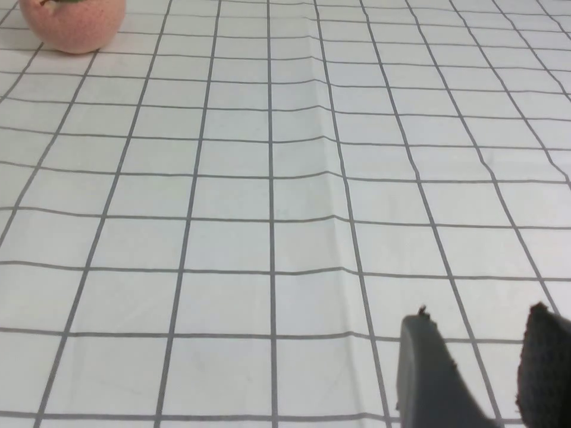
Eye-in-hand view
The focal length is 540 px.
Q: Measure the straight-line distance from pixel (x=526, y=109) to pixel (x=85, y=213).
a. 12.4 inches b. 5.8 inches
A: a
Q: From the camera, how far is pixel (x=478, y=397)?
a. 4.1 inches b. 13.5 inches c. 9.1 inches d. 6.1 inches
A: c
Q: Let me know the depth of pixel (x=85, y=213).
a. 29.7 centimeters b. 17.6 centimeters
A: a
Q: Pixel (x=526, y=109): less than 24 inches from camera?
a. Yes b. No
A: a
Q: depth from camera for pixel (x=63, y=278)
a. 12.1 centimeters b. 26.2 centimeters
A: b
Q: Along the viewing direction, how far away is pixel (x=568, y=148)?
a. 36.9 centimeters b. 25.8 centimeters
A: a
